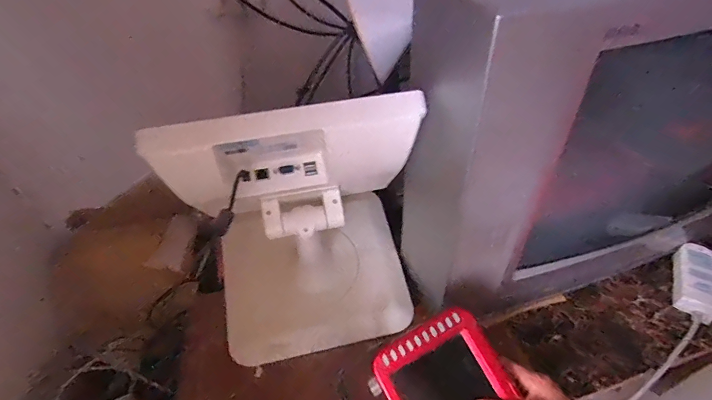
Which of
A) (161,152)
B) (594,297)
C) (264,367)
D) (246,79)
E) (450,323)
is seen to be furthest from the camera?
(246,79)

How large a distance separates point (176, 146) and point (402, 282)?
40.1 centimetres

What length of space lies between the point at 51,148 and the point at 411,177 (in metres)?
0.669

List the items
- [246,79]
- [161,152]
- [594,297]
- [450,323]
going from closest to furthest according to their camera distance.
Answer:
[161,152]
[450,323]
[594,297]
[246,79]

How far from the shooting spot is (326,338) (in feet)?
1.900

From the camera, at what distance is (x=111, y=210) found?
0.790 metres

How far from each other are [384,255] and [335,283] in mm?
93

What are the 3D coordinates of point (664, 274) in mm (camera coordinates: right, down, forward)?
(498, 121, 630)

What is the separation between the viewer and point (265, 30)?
2.092ft

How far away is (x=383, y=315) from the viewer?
0.594 metres

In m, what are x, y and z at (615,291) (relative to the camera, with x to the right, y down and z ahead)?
(0.419, 0.147, 0.630)

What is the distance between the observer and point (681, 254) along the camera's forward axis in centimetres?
63.2

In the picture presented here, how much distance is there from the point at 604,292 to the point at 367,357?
0.398 metres

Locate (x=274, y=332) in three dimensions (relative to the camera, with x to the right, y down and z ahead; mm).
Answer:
(-121, 196, 579)

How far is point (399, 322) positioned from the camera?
0.588 m

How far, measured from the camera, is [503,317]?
60.8cm

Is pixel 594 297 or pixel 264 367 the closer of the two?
pixel 264 367

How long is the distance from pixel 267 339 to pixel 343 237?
0.193m

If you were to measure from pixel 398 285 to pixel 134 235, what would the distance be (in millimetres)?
555

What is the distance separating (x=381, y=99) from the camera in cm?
38.1

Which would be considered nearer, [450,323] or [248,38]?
[450,323]

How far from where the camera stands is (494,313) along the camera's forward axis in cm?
60.9

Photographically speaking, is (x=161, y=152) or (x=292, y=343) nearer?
(x=161, y=152)
